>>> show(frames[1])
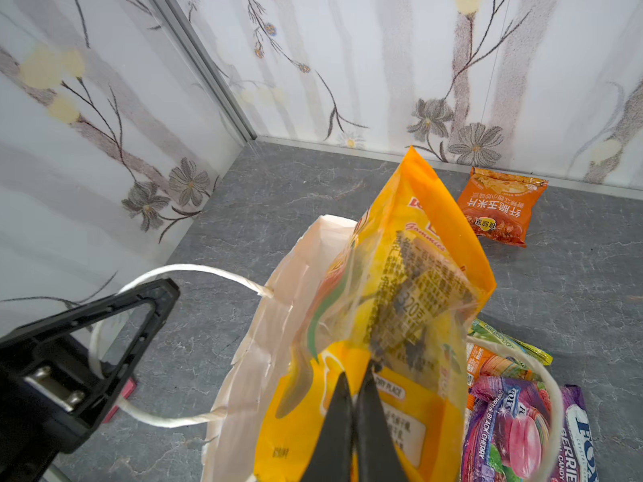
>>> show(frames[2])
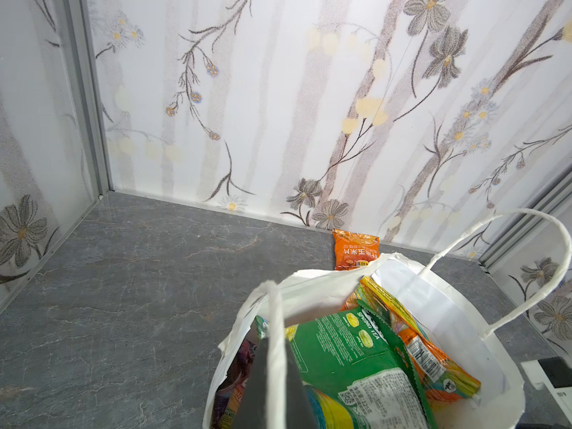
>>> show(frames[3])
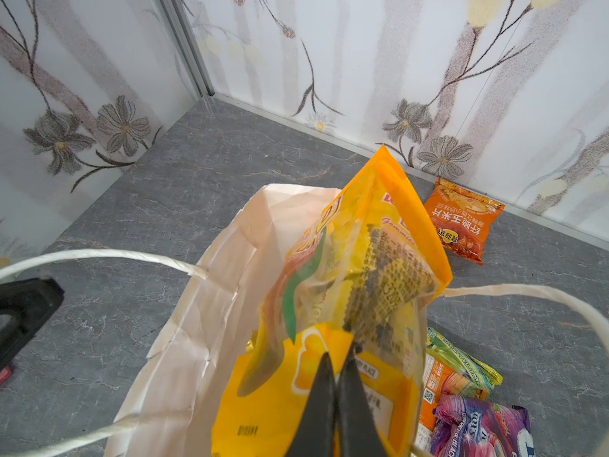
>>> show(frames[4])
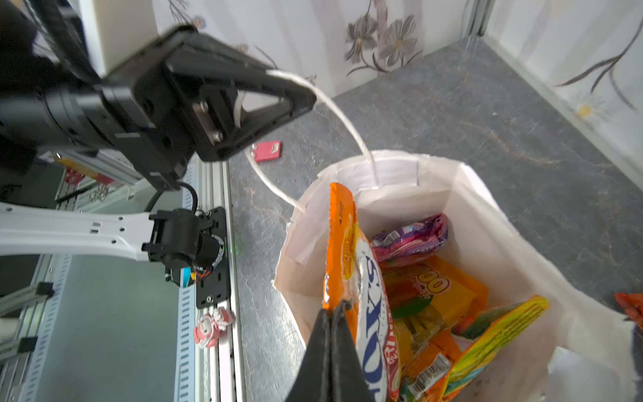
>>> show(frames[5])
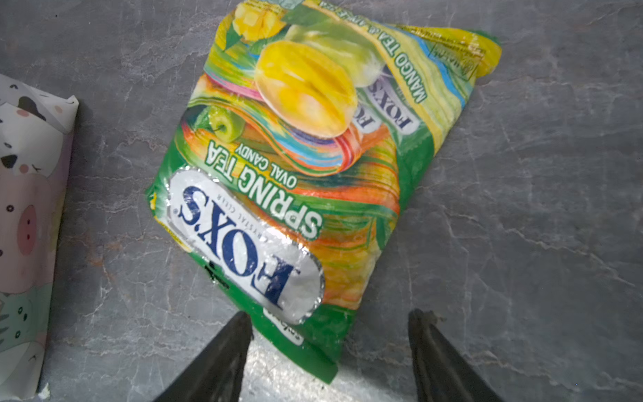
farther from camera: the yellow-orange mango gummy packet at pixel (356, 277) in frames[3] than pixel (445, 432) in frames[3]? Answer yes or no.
No.
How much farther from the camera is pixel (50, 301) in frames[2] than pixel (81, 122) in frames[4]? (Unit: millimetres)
206 mm.
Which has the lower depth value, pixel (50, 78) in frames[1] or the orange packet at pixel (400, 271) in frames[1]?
The orange packet at pixel (400, 271) in frames[1].
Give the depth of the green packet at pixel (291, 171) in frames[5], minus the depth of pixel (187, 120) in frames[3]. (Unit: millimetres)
-520 mm.
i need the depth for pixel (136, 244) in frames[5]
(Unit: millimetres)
162 mm.
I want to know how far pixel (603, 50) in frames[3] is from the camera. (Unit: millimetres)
278 mm.
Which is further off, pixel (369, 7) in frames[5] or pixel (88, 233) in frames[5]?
Pixel (88, 233) in frames[5].
